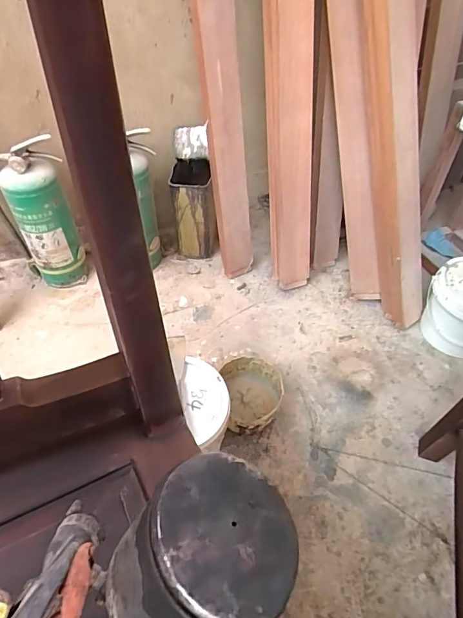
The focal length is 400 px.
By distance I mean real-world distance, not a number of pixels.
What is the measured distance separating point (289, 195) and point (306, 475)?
2.060 feet

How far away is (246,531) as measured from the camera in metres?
0.188

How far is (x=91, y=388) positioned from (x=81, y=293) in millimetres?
848

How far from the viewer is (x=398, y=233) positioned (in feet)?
2.942

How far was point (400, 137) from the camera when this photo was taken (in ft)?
2.653

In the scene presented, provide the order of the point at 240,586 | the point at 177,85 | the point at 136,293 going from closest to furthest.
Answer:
1. the point at 240,586
2. the point at 136,293
3. the point at 177,85

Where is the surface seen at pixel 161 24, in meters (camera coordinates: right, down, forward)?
(-0.155, -0.630, 0.888)

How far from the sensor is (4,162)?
0.908 metres

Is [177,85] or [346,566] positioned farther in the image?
[177,85]

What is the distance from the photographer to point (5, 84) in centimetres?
87.9

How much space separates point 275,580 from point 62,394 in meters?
0.237

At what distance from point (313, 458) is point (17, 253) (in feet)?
3.282

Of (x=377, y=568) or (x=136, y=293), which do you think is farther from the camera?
(x=377, y=568)

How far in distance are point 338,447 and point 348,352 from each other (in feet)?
0.814

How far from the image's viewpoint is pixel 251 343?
1028 mm

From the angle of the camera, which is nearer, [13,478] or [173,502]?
[173,502]

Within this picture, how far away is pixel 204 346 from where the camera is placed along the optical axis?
1023 mm

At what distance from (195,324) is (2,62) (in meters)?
0.718

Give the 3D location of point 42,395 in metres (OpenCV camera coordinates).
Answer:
(-0.161, 0.074, 0.341)

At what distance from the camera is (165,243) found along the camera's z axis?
1209 millimetres

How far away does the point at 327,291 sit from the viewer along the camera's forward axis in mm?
1130

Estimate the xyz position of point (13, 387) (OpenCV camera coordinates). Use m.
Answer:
(-0.187, 0.067, 0.345)

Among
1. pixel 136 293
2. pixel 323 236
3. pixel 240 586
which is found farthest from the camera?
pixel 323 236
